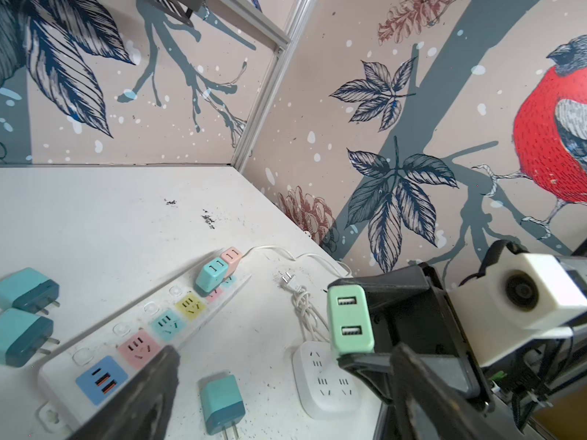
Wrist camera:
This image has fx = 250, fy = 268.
**Question:** With a horizontal ruler's zero at the left edge of the photo, which has the smaller reading, the teal plug near (222, 400) or the white power strip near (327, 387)?
**Answer:** the teal plug

**Question:** Is pulling the white power strip to the right in the photo a way to move it away from the pink plug near (232, 255)?
**Answer:** yes

